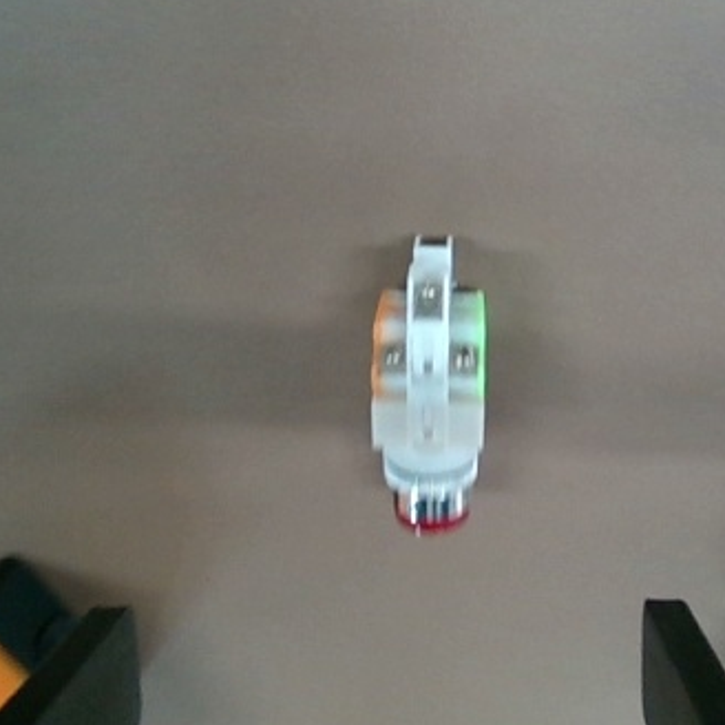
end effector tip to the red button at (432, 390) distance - 7.0cm
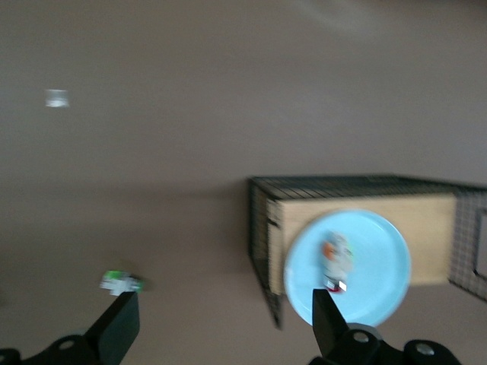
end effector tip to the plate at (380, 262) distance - 34.5cm
